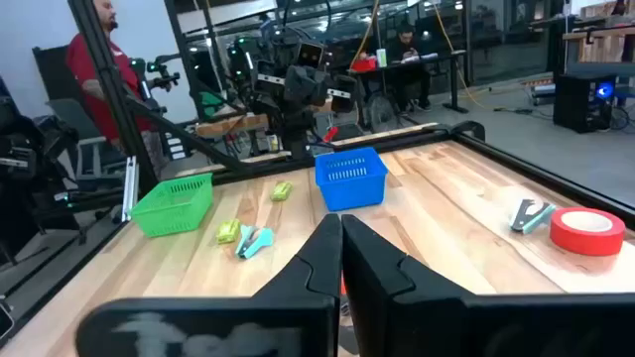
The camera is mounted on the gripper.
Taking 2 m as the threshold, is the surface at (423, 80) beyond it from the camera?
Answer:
Yes.
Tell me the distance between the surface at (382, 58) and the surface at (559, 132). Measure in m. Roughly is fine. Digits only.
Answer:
1.9
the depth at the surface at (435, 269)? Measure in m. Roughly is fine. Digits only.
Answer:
0.4
